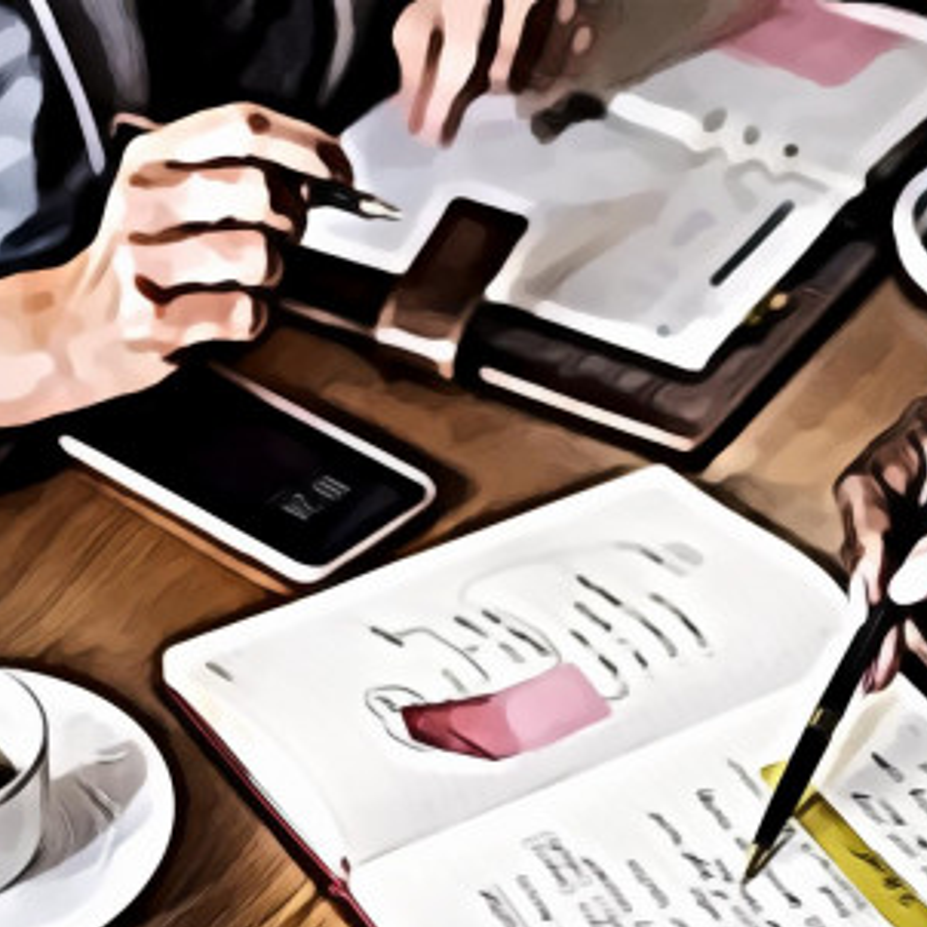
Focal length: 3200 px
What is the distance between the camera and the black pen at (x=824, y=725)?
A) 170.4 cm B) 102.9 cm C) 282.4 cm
B
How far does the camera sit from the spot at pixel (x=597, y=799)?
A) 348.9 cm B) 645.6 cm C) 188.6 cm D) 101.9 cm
D
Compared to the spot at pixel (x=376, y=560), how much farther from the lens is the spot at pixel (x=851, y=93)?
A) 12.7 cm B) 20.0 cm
B
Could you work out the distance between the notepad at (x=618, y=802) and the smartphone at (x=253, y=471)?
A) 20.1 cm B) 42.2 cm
A
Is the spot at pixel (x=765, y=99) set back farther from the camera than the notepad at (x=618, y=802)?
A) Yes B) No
A
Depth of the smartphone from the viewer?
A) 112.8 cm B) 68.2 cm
A
